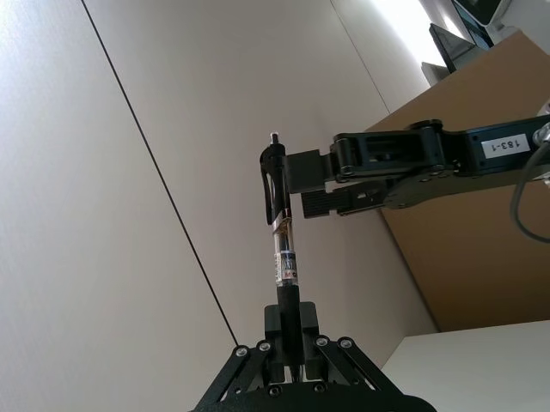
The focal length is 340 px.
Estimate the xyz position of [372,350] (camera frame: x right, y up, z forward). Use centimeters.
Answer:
(20.9, -32.5, 73.1)

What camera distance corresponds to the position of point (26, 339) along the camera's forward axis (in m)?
0.377

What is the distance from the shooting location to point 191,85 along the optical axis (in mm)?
672

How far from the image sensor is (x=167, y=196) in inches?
22.12

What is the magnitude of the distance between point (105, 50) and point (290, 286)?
23.33 inches

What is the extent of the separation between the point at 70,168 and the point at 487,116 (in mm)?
776

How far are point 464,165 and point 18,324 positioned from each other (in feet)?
1.526

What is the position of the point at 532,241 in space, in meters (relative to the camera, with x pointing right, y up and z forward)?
(0.534, -0.084, 0.699)

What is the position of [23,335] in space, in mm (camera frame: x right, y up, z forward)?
(-284, -151, 376)

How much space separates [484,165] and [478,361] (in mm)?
591

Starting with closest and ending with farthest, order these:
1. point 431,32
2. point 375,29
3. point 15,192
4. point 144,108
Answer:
point 15,192 → point 144,108 → point 375,29 → point 431,32

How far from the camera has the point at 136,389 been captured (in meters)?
0.427

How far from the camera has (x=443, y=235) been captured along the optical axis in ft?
2.675

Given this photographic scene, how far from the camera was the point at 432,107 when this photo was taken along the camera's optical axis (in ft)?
2.519

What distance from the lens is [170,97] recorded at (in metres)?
0.630

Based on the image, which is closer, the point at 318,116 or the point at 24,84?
the point at 24,84

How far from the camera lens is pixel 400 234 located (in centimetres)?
89.1

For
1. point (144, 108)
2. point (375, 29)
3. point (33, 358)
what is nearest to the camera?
point (33, 358)

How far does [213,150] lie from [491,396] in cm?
61.7

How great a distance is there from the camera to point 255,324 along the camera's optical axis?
1.898ft

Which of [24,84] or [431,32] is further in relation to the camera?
[431,32]

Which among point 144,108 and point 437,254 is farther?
point 437,254

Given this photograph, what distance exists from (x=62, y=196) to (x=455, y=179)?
476 millimetres
